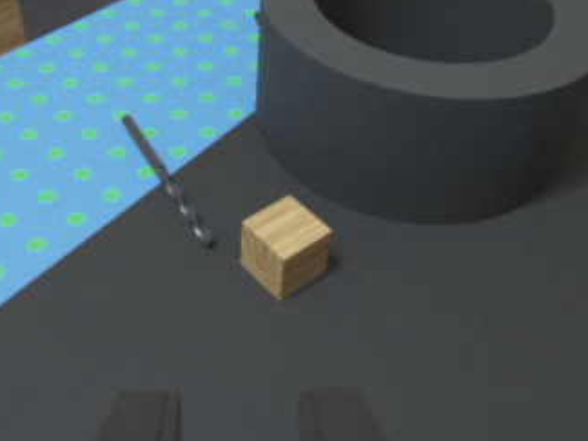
Compute the norm of the vector from point (411,278) to the block at (284,247). (in cm) Round it.
4 centimetres or so.
Find the distance between the block at (284,247) and the camera. (in cm) Round it.
19 centimetres from the camera.
In this picture, how far from the camera is point (127,202)? (in cm) Round it.
It's 23 centimetres away.
